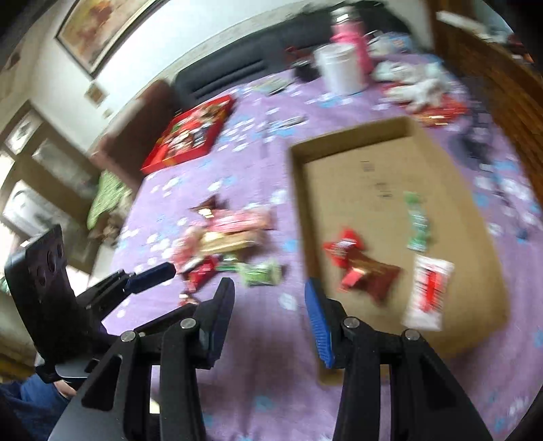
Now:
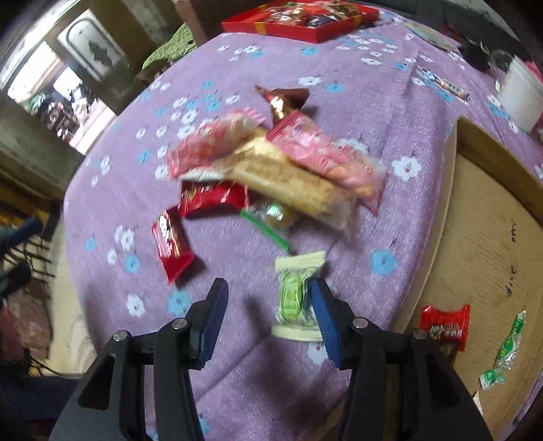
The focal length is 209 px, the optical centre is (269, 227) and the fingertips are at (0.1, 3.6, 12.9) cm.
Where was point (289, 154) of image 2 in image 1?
[223, 231]
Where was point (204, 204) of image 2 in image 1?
[199, 278]
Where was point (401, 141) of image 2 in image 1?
[271, 185]
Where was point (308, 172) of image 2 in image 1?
[235, 233]
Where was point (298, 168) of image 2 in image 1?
[230, 234]
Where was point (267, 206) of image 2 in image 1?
[226, 257]
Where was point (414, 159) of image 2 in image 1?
[280, 190]
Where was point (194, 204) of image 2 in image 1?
[194, 282]
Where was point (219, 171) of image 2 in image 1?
[197, 257]
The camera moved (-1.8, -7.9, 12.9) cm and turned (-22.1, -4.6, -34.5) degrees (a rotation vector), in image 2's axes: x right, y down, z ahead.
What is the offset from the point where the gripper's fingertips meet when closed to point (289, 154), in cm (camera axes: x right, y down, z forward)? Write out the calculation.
Match in image 1: (223, 231)
Lens distortion: small
Corrected for the turn = (223, 231) rotated by (22.1, 4.6, 34.5) degrees = (267, 127)
Disparity in y = 127 - 154 = -27 px
Pixels from centre = 127 - 227 = -100 px
Depth = (focal length * move down - pixels from centre * move ahead) / disparity = (209 * (-7.9) - (-100) * 12.9) / (-27) = (-1651.1 - (-1290)) / (-27) = -361.1 / (-27) = 13.4 cm
Right of the camera: about 1.3 cm
Down from the camera: about -4.9 cm
From the fingertips = (right, down, depth) - fingertips = (1.3, -4.9, 13.4) - (0.1, 3.6, 12.9) = (1.2, -8.5, 0.5) cm
If I closed now, would that point be between the fingertips? no
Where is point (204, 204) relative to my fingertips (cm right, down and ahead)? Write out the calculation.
Match in image 1: (199, 278)
Lens distortion: small
Corrected for the turn = (199, 278) rotated by (22.1, 4.6, 34.5) degrees = (223, 157)
Disparity in y = 157 - 204 = -47 px
Pixels from centre = 157 - 227 = -70 px
Depth = (focal length * move down - pixels from centre * move ahead) / disparity = (209 * (-7.9) - (-70) * 12.9) / (-47) = (-1651.1 - (-903)) / (-47) = -748.1 / (-47) = 15.9 cm
Right of the camera: about -5.2 cm
Down from the camera: about -1.8 cm
From the fingertips = (right, down, depth) - fingertips = (-5.2, -1.8, 15.9) - (0.1, 3.6, 12.9) = (-5.3, -5.4, 3.0) cm
If I closed now, would that point be between the fingertips? no
